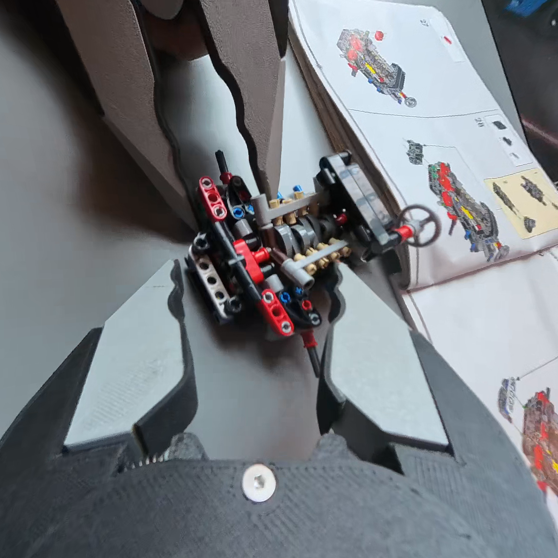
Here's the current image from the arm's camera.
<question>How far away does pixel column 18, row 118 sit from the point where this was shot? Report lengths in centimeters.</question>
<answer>14.0 centimeters</answer>
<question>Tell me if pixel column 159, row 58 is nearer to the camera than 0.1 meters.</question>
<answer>nope</answer>
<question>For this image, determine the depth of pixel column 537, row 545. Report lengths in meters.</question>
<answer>0.048 meters</answer>
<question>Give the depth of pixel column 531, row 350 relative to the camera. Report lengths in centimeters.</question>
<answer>21.6 centimeters</answer>
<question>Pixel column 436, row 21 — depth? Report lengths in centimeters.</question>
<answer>31.1 centimeters</answer>
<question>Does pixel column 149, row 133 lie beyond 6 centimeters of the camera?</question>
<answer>yep</answer>
